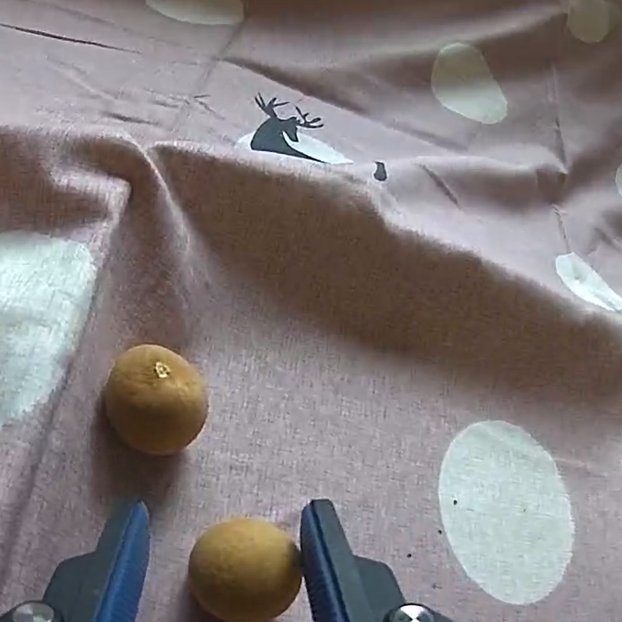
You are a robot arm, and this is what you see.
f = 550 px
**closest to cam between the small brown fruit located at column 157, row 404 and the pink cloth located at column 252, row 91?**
The small brown fruit is nearer the lens.

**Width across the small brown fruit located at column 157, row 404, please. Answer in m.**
Around 0.026 meters, I'd say.

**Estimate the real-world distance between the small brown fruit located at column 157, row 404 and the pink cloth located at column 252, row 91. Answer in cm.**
It's about 20.4 centimeters.

